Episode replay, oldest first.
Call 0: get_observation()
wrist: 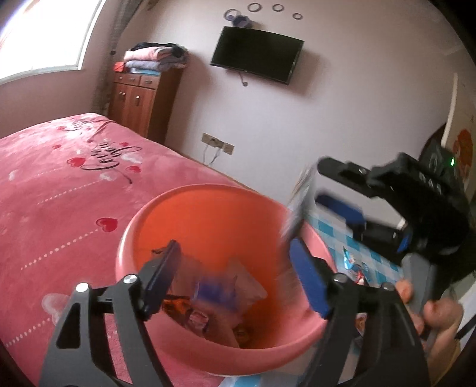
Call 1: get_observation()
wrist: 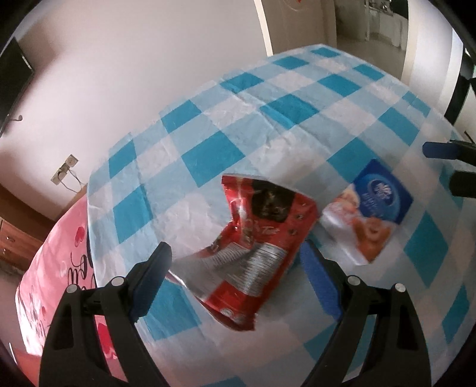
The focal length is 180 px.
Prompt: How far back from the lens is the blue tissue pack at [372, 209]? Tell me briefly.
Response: 10.1 cm, roughly.

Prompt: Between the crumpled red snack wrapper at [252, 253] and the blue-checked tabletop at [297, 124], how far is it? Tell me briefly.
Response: It comes to 14.7 cm.

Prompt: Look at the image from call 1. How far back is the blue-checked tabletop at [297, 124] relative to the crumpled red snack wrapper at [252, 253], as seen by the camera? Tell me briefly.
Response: About 7.0 cm.

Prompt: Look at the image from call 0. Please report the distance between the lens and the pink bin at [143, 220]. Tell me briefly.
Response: The pink bin at [143, 220] sits about 15.0 cm away.

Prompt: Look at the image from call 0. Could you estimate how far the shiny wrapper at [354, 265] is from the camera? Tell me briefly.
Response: It's about 32.9 cm away.

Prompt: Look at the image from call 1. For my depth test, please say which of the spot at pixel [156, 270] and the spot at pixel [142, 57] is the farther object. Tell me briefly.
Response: That's the spot at pixel [142, 57].

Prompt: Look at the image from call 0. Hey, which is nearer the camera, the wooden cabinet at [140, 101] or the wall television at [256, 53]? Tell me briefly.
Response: Pretty sure it's the wall television.

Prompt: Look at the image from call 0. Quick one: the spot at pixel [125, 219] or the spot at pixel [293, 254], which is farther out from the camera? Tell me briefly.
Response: The spot at pixel [125, 219], by depth.

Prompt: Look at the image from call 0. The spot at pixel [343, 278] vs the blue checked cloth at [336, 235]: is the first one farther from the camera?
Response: No.

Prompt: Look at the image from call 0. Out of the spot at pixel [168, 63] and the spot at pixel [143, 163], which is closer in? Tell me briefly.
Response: the spot at pixel [143, 163]

